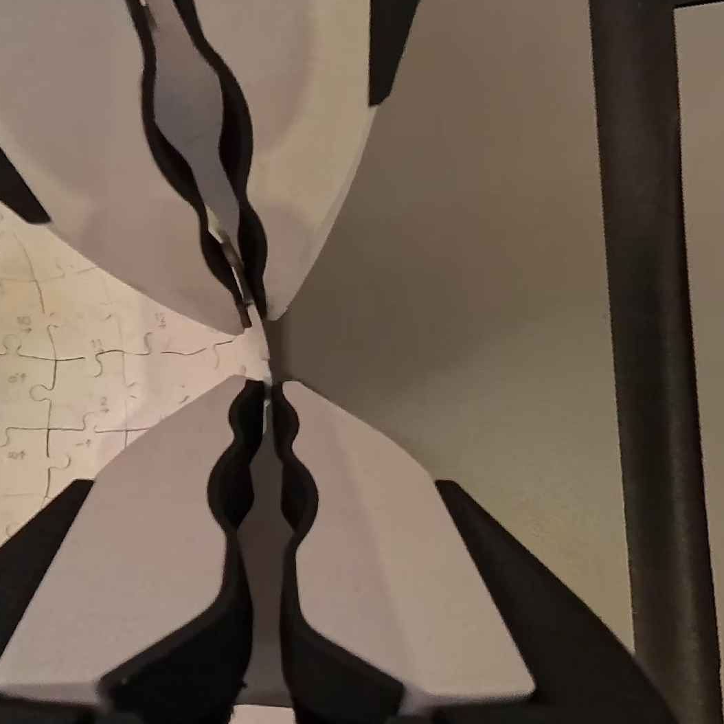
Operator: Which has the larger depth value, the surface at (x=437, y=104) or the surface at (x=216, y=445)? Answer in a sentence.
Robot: I'd go with the surface at (x=437, y=104).
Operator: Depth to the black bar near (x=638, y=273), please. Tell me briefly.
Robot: About 0.200 m.
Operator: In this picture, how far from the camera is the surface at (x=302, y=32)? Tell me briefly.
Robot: 0.090 m or so.
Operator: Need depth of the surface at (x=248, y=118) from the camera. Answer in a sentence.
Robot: Its depth is about 0.096 m.
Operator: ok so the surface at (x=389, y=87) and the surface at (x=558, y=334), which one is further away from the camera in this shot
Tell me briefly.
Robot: Farther: the surface at (x=558, y=334)
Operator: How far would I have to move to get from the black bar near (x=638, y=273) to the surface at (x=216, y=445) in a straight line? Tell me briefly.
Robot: ~0.157 m
